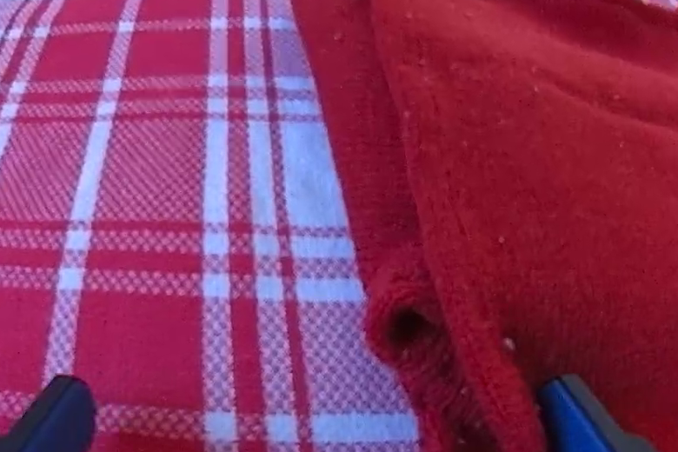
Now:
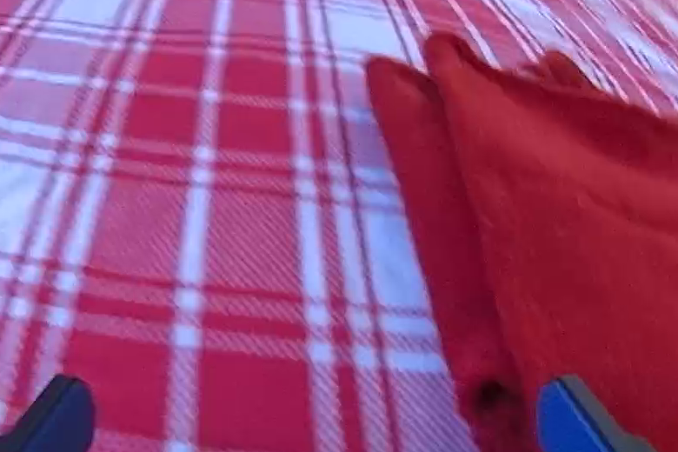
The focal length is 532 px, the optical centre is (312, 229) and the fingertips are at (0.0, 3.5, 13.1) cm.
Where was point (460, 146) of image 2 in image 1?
[383, 35]
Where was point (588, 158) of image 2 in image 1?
[555, 45]
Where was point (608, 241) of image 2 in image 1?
[575, 133]
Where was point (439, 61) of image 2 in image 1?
out of view
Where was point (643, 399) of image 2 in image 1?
[622, 325]
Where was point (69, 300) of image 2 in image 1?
out of view
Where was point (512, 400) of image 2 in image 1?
[435, 332]
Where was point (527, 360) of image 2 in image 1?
[452, 280]
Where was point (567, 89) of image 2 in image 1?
out of view
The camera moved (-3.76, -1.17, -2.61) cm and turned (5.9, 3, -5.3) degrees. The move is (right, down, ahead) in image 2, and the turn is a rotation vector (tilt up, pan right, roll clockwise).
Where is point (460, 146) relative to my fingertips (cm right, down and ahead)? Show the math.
Match in image 1: (383, 35)
Lens distortion: small
Corrected for the turn = (383, 35) rotated by (-5.9, -3, 5.3) degrees = (368, 102)
Parallax in x = 368 - 460 = -92 px
Pixels from centre = 368 - 312 = 56 px
Depth = (focal length * move right - pixels from centre * move ahead) / parallax = (532 * (-3.76) - 56 * (-2.61)) / (-92) = (-2000.32 - (-146.16)) / (-92) = -1854.16 / (-92) = 20.2 cm
Right of the camera: about 5.8 cm
Down from the camera: about -3.2 cm
Offset = (right, down, depth) - fingertips = (5.8, -3.2, 20.2) - (0.0, 3.5, 13.1) = (5.8, -6.7, 7.1) cm
Is that point where the fingertips would close? no
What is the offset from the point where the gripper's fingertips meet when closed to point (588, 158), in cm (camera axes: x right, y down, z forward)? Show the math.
Match in image 1: (555, 45)
Lens distortion: large, but it has little effect on this depth
Corrected for the turn = (555, 45) rotated by (-5.9, -3, 5.3) degrees = (529, 128)
Parallax in x = 529 - 588 = -59 px
Pixels from centre = 529 - 312 = 217 px
Depth = (focal length * move right - pixels from centre * move ahead) / parallax = (532 * (-3.76) - 217 * (-2.61)) / (-59) = (-2000.32 - (-566.37)) / (-59) = -1433.95 / (-59) = 24.3 cm
Right of the camera: about 14.1 cm
Down from the camera: about -3.6 cm
Offset = (right, down, depth) - fingertips = (14.1, -3.6, 24.3) - (0.0, 3.5, 13.1) = (14.1, -7.1, 11.2) cm
Is that point where the fingertips would close? no
